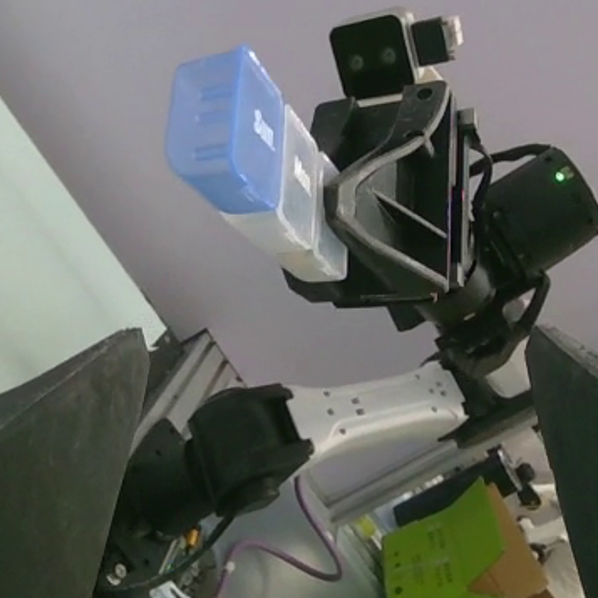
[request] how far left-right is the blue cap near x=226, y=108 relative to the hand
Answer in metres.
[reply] 0.027 m to the left
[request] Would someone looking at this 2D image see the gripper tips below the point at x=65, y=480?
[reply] no
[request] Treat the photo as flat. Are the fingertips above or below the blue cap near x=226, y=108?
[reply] below
